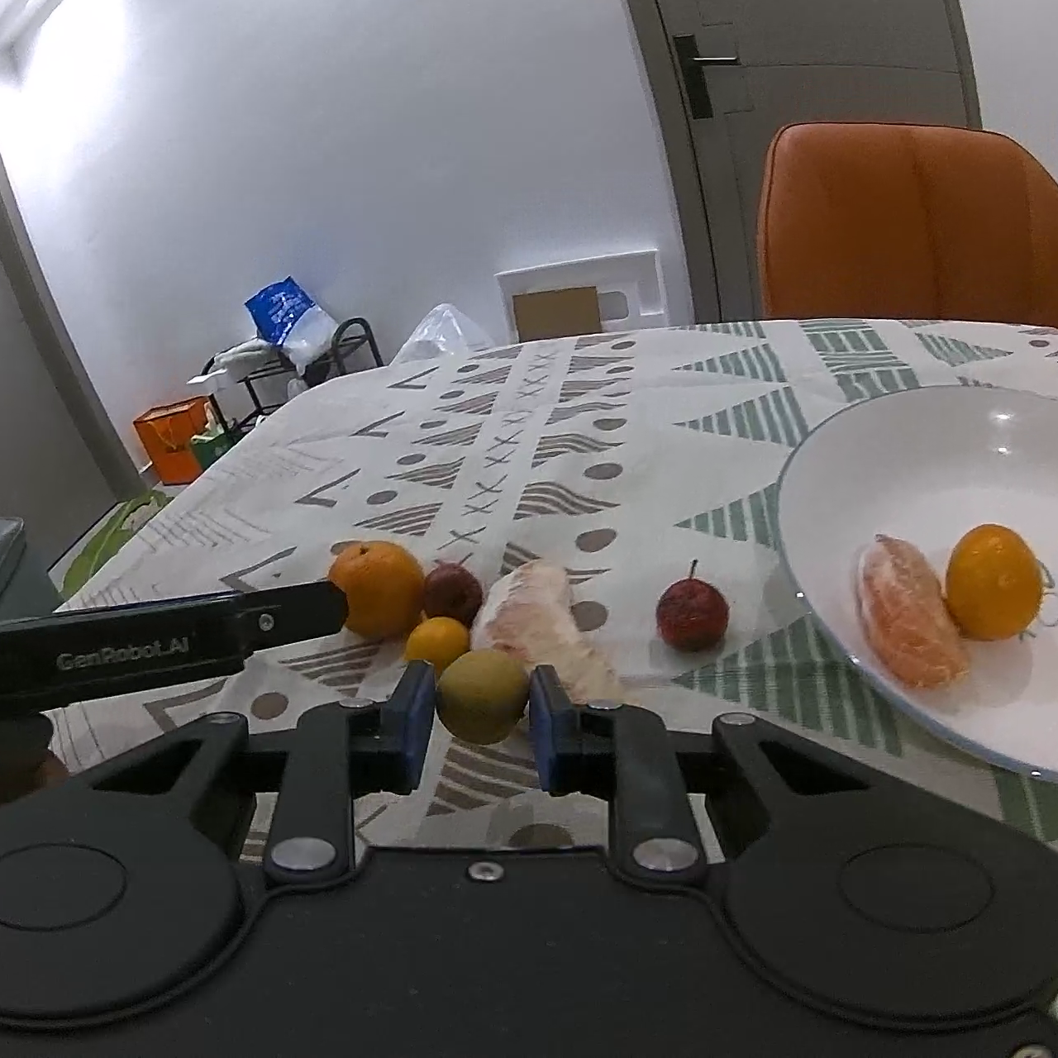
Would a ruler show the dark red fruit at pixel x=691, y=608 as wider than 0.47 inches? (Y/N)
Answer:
Y
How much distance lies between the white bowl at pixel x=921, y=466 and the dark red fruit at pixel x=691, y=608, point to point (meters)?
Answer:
0.131 meters
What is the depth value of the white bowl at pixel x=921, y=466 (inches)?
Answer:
The depth is 8.6 inches.
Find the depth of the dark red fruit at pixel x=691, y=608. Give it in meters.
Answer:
The depth is 0.199 meters.
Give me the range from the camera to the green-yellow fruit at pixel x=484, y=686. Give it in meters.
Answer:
It's 0.125 meters away.
